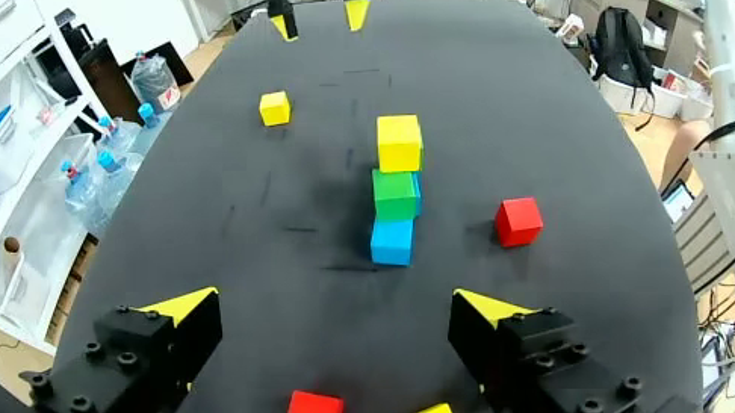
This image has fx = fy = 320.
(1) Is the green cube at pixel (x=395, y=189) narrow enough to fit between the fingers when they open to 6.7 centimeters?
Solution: Yes
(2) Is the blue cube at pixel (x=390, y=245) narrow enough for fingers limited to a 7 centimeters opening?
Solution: Yes
